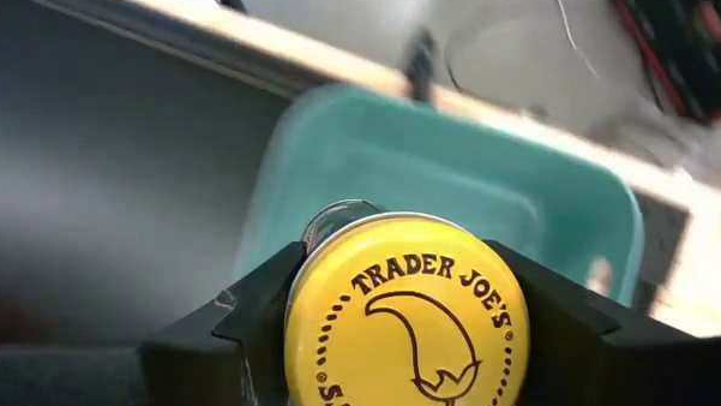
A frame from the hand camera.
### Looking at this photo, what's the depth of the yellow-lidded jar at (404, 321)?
0.073 metres.

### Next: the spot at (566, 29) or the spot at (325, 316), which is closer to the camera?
The spot at (325, 316).

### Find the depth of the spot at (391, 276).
0.073 metres.

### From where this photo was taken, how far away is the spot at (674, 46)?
1.050 metres.

